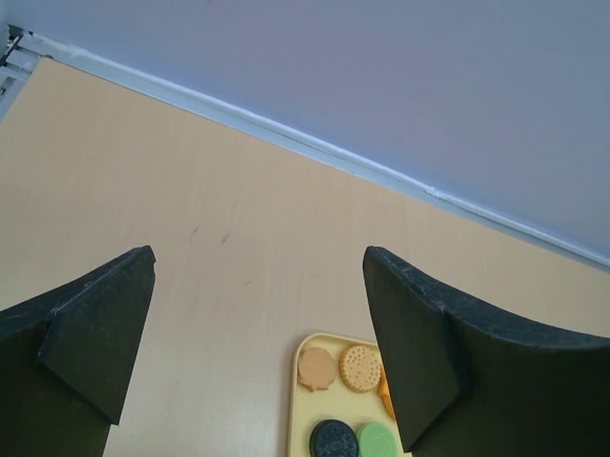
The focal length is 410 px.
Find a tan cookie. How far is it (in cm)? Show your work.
Pixel: (359, 362)
Edge pixels: (359, 345), (359, 391)
Size in pixels = 391 - 345 = 46 px
Physical size ≈ 4.7 cm
Distance from the camera = focal length · physical size / size in pixels = 410 · 4.7 / 46 = 41.9 cm
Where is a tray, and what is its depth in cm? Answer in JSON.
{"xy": [338, 403], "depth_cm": 41.9}
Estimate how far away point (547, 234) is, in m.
0.710
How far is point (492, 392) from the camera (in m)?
0.066
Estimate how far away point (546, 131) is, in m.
0.529
